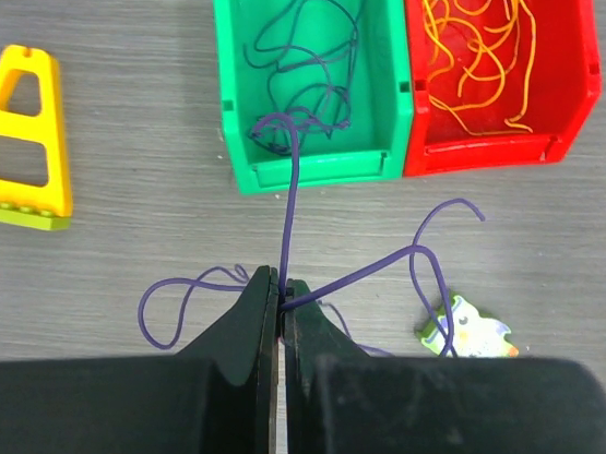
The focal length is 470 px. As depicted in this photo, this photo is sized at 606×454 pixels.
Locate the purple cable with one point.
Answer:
(294, 182)

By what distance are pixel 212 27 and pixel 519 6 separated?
0.24 meters

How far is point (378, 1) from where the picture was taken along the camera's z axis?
12.46 inches

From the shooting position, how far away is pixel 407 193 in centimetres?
38.3

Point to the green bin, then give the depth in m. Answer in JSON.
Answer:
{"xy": [227, 73], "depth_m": 0.297}

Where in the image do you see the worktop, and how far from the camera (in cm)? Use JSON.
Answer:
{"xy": [102, 248], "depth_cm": 37.9}

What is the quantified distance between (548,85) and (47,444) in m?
0.39

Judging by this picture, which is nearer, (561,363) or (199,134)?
(561,363)

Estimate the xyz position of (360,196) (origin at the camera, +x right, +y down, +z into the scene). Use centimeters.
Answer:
(4.6, -2.4, 38.2)

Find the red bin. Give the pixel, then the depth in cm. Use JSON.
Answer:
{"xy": [582, 62], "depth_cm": 30.5}

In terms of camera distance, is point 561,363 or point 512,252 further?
point 512,252

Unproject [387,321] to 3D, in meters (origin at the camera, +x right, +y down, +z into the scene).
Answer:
(0.068, 0.077, 0.388)

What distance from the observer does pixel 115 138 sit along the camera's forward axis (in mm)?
374

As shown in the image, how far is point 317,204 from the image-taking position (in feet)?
1.25

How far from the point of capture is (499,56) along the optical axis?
14.75 inches

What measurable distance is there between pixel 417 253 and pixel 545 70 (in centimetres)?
16.4

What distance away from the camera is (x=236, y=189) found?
0.38m

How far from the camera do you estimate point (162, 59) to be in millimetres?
372

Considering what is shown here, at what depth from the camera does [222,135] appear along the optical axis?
0.38 m

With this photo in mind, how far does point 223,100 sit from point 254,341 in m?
0.24
